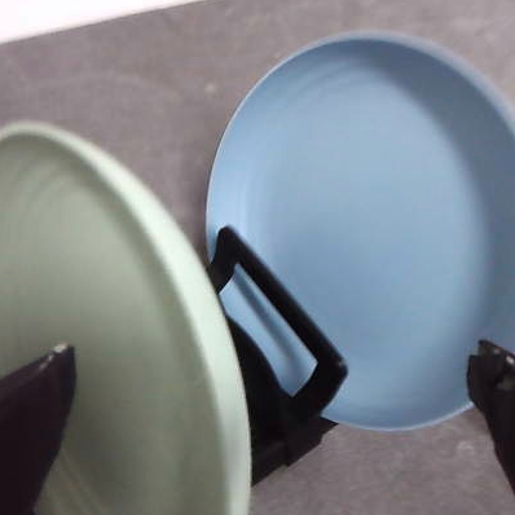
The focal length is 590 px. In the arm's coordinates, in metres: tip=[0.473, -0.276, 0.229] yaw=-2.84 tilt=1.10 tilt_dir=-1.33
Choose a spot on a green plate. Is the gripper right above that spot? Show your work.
Green plate: pixel (92, 335)
Where the gripper would land: (254, 453)
Gap right in the image ≈ -0.061 m
Gap up in the image ≈ 0.060 m
Image right, in the arm's axes = (cos(yaw), sin(yaw)) = (cos(-2.84), sin(-2.84)) = (-0.955, -0.297)
Image up, in the arm's axes = (-sin(yaw), cos(yaw)) = (0.297, -0.955)
Move = gap right * image right + gap up * image up = -0.061 * (-0.955, -0.297) + 0.060 * (0.297, -0.955) = (0.076, -0.039) m
Goal = tip + move = (0.473, -0.276) + (0.076, -0.039) = (0.549, -0.315) m
Length of the move = sqrt(0.076^2 + (-0.039)^2) = 0.085 m
Lined up (within 0.02 m)? 0.085 >= 0.02, so no
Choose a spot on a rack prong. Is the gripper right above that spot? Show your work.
Rack prong: pixel (296, 315)
Where the gripper would land: (254, 453)
Gap right in the image ≈ 0.028 m
Gap up in the image ≈ 0.109 m
Image right, in the arm's axes = (cos(yaw), sin(yaw)) = (cos(-2.84), sin(-2.84)) = (-0.955, -0.297)
Image up, in the arm's axes = (-sin(yaw), cos(yaw)) = (0.297, -0.955)
Move = gap right * image right + gap up * image up = 0.028 * (-0.955, -0.297) + 0.109 * (0.297, -0.955) = (0.006, -0.112) m
Goal = tip + move = (0.473, -0.276) + (0.006, -0.112) = (0.479, -0.388) m
Length of the move = sqrt(0.006^2 + (-0.112)^2) = 0.112 m
Lined up (within 0.02 m)? 0.112 >= 0.02, so no
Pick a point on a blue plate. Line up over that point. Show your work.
Blue plate: pixel (383, 230)
Where the gripper would land: (254, 453)
Gap right in the image ≈ 0.071 m
Gap up in the image ≈ 0.147 m
Image right, in the arm's axes = (cos(yaw), sin(yaw)) = (cos(-2.84), sin(-2.84)) = (-0.955, -0.297)
Image up, in the arm's axes = (-sin(yaw), cos(yaw)) = (0.297, -0.955)
Move = gap right * image right + gap up * image up = 0.071 * (-0.955, -0.297) + 0.147 * (0.297, -0.955) = (-0.024, -0.161) m
Goal = tip + move = (0.473, -0.276) + (-0.024, -0.161) = (0.449, -0.437) m
Length of the move = sqrt((-0.024)^2 + (-0.161)^2) = 0.163 m
Lined up to begin with (within 0.02 m)? 0.163 >= 0.02, so no
